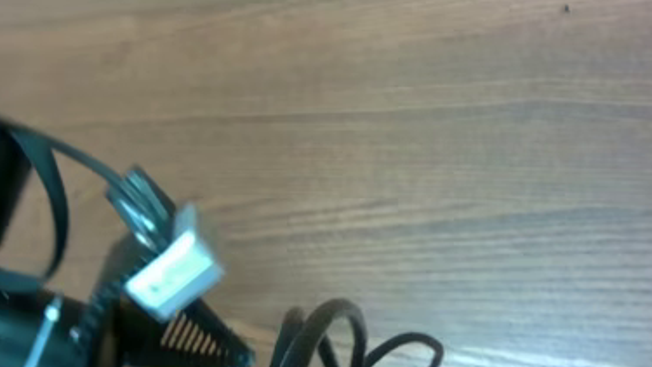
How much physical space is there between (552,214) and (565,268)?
46mm

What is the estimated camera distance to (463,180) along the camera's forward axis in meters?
0.485

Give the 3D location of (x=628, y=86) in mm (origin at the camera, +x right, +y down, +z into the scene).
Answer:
(250, -80, 495)

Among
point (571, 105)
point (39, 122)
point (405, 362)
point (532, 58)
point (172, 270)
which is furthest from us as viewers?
point (39, 122)

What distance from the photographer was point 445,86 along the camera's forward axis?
53.9 centimetres

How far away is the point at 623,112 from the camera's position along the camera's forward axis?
1.589 feet

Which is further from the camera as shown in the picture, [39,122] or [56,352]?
[39,122]

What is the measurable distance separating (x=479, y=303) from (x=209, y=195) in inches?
10.44

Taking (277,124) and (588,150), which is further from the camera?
(277,124)

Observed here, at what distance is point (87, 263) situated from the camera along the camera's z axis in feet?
1.747

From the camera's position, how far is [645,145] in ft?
1.525

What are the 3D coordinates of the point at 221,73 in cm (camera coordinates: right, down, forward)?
(-11.4, -11.8, 61.8)

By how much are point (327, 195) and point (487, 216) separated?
13.7cm

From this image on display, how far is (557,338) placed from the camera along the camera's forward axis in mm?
405

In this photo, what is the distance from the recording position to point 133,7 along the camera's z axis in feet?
2.321

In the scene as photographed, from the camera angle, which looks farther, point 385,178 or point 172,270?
point 385,178

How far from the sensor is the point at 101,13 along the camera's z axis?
72.2 centimetres

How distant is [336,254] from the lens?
47.6 centimetres

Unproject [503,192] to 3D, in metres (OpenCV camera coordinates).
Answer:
(0.143, 0.008, 0.472)

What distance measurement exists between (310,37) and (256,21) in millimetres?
75

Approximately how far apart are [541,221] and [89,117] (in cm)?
48.8

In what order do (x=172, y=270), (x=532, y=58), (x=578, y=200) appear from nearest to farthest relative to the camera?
(x=172, y=270) < (x=578, y=200) < (x=532, y=58)

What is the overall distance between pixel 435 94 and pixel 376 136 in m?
0.067
